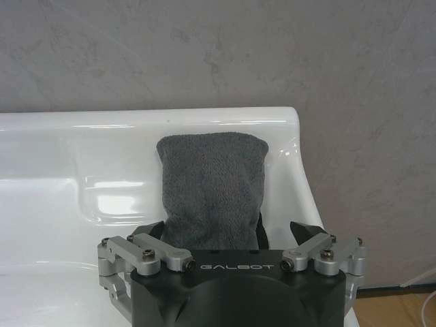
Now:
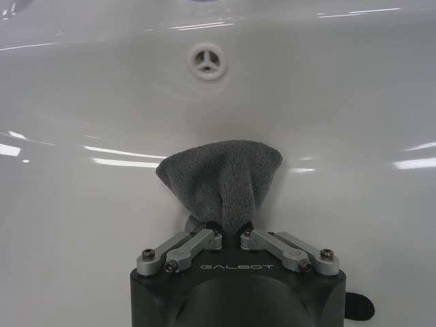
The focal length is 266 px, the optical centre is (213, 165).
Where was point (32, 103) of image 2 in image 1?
out of view
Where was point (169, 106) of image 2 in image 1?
out of view
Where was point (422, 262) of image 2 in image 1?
out of view
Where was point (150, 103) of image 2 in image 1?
out of view
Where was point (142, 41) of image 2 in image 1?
out of view
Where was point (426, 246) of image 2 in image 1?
out of view
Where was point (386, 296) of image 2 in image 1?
out of view
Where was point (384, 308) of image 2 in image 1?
out of view
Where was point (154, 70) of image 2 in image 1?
out of view
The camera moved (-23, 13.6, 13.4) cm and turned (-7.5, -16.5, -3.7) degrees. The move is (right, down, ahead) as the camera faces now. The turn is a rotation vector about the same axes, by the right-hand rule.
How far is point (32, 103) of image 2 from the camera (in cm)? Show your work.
Match in image 1: out of view, so can't triangulate
Estimated depth ≈ 23.9 cm
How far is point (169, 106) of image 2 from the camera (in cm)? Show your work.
Match in image 1: out of view, so can't triangulate
Estimated depth ≈ 22.6 cm
